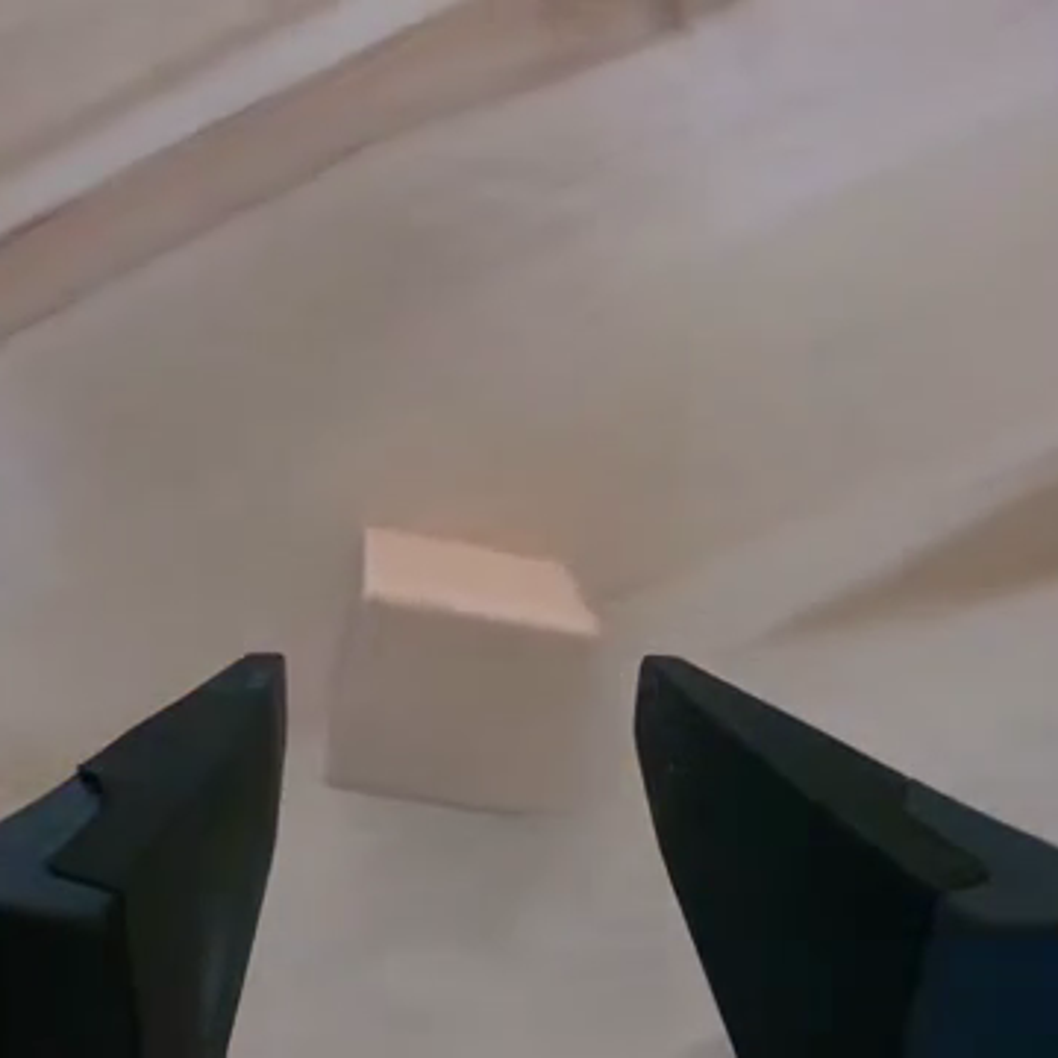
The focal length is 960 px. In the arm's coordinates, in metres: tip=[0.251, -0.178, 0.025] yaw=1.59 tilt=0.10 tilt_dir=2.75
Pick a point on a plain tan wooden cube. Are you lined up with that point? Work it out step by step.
Plain tan wooden cube: at (474, 630)
Where the gripper would land: (460, 641)
Offset right in the image ≈ 0.002 m
Offset up in the image ≈ 0.002 m
Image right, in the arm's axes = (cos(yaw), sin(yaw)) = (cos(1.59), sin(1.59)) = (-0.019, 1.000)
Image up, in the arm's axes = (-sin(yaw), cos(yaw)) = (-1.000, -0.019)
Move = offset right · image right + offset up · image up = 0.002 · (-0.019, 1.000) + 0.002 · (-1.000, -0.019) = (-0.002, 0.002) m
Target = tip + move = (0.251, -0.178) + (-0.002, 0.002) = (0.249, -0.176) m
Length of the move = √((-0.002)² + 0.002²) = 0.003 m
Lined up (within 0.02 m)? 0.003 < 0.02, so yes
